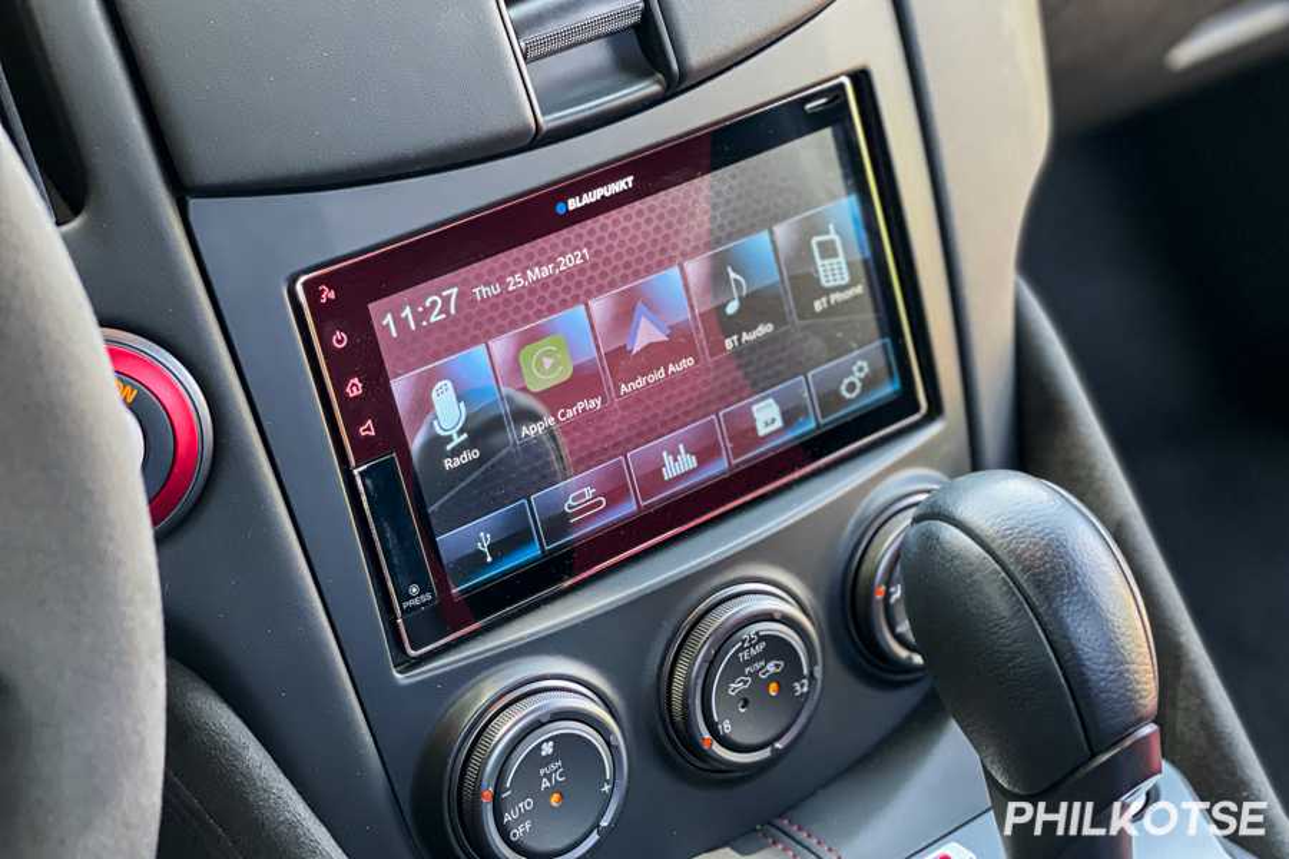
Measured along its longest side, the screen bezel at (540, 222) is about 164 mm.
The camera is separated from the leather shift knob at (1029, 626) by 606 mm.
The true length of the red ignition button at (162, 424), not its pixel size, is 45 mm.
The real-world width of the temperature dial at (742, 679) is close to 54 mm.
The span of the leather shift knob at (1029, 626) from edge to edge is 53 mm.
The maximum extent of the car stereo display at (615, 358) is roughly 161 mm.
